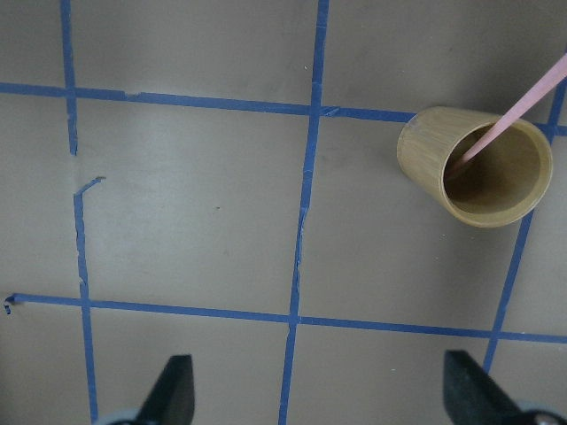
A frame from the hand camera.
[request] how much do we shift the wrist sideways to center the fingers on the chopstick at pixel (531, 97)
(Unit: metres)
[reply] right: 0.134
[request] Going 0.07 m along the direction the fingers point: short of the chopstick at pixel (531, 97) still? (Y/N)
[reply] Y
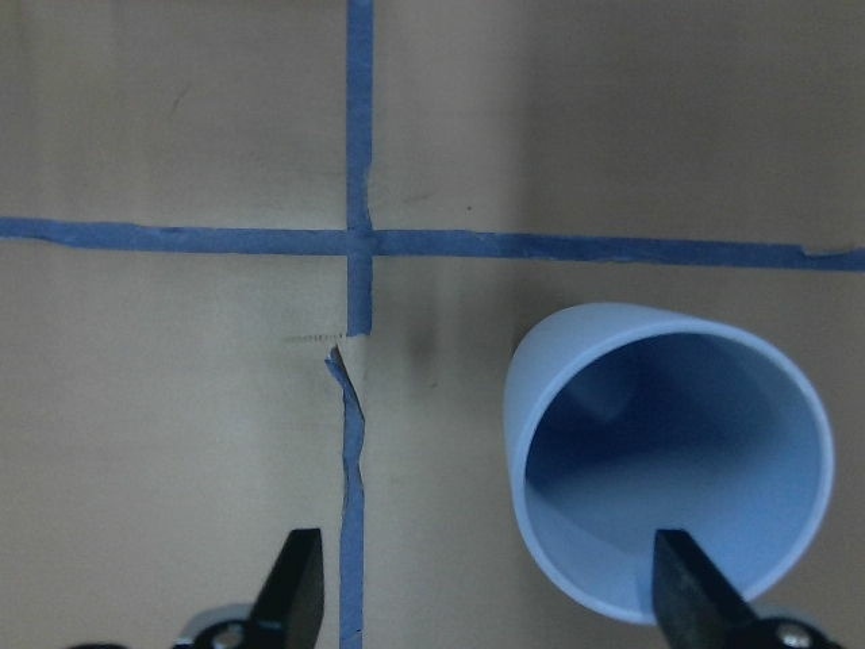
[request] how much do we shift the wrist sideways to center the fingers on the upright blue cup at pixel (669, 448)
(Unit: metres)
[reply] right: 0.071
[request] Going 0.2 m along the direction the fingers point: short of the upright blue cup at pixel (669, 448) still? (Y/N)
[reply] N
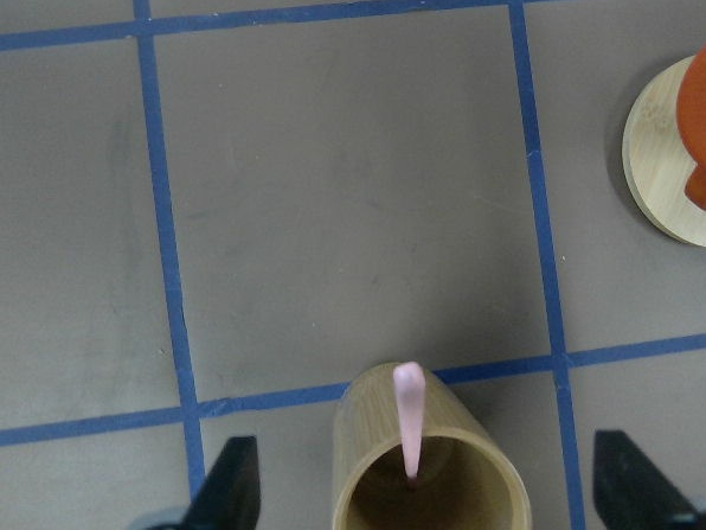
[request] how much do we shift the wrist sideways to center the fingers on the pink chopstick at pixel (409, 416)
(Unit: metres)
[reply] left: 0.003
